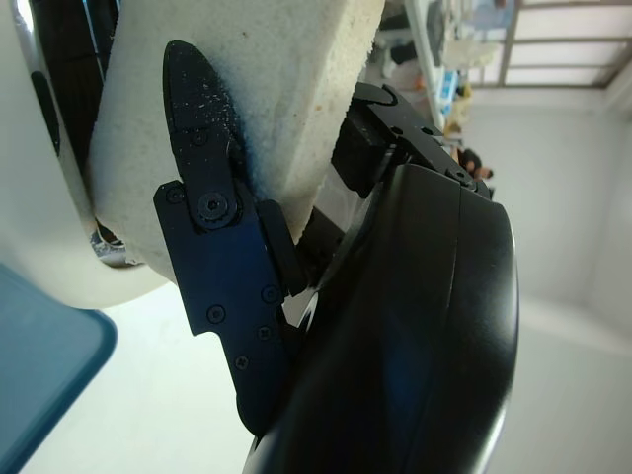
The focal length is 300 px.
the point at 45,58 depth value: 3.8 inches
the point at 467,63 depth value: 60.0 inches
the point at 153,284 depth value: 5.6 inches
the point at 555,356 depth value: 107.0 inches
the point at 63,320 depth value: 10.1 inches
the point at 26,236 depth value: 3.8 inches
